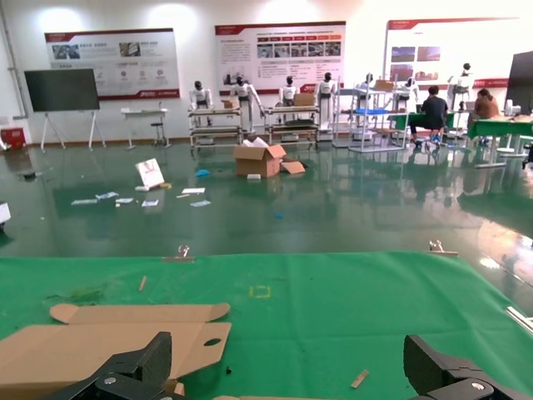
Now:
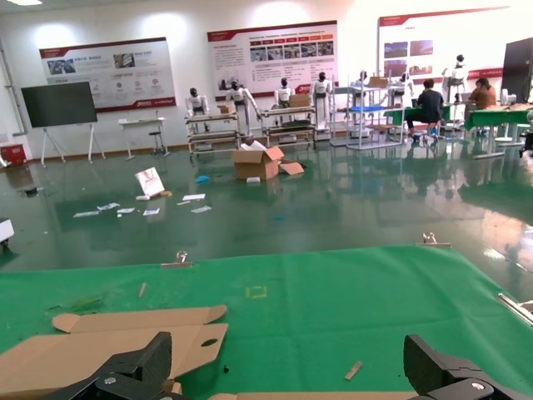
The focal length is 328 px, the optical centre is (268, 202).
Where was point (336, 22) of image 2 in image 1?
[344, 22]
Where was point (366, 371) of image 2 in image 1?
[373, 380]
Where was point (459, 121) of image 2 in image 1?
[462, 129]
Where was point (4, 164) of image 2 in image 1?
[4, 147]
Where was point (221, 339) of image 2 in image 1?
[224, 339]
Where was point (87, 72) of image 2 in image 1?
[92, 59]
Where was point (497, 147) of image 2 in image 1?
[498, 157]
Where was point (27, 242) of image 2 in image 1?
[23, 227]
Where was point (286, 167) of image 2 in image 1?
[287, 165]
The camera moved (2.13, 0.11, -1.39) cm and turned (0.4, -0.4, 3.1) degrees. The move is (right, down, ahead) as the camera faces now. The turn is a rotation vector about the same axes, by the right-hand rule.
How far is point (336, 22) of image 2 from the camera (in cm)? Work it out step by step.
In image 1: (344, 22)
Lens distortion: small
Without the rotation = (344, 22) rotated by (-0.4, 0.4, -3.1) degrees = (336, 21)
Parallax in y = 21 − 22 = -1 px, too small to triangulate
Depth ≈ 600.8 cm
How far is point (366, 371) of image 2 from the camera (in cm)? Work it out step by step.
In image 1: (373, 380)
Lens distortion: small
Without the rotation = (373, 380) rotated by (-0.4, 0.4, -3.1) degrees = (386, 377)
Parallax in x = 386 − 366 = 20 px
Pixels from centre = 386 − 268 = 118 px
Depth = (focal length × move right − pixels from centre × move ahead) ÷ parallax = (328 × 2.13 − 118 × (-1.39)) ÷ 20 = (698.64 − (-164.02)) ÷ 20 = 862.66 ÷ 20 = 43.1 cm
